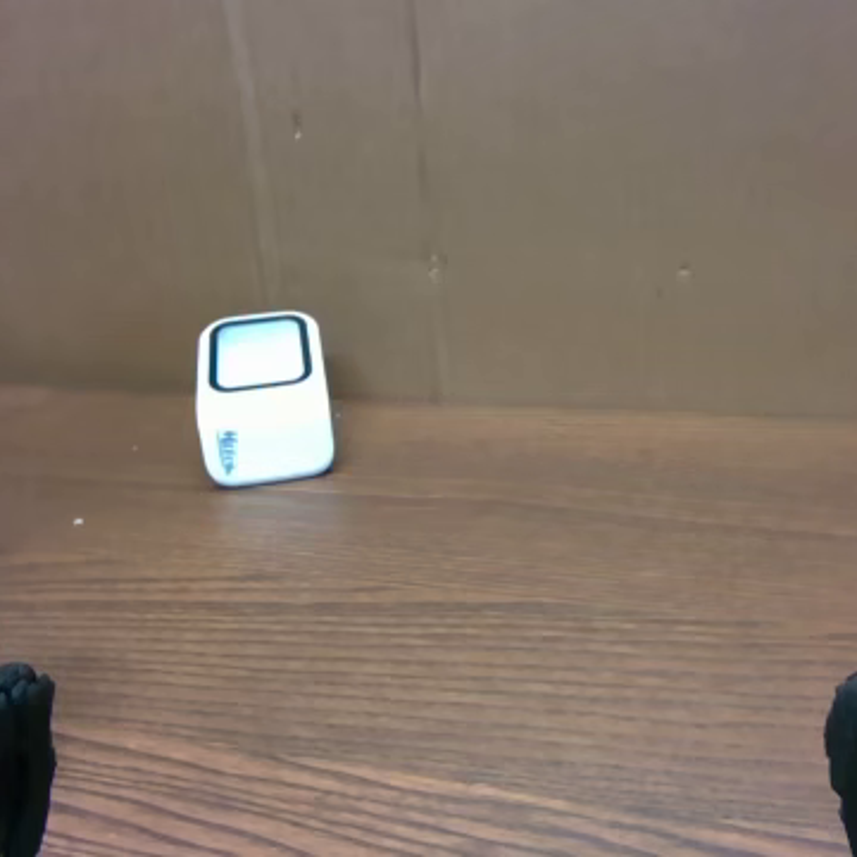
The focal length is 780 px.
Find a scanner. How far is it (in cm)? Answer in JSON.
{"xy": [267, 398], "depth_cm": 52.8}
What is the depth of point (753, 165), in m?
0.53
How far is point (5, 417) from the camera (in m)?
0.68
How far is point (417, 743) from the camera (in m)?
0.33
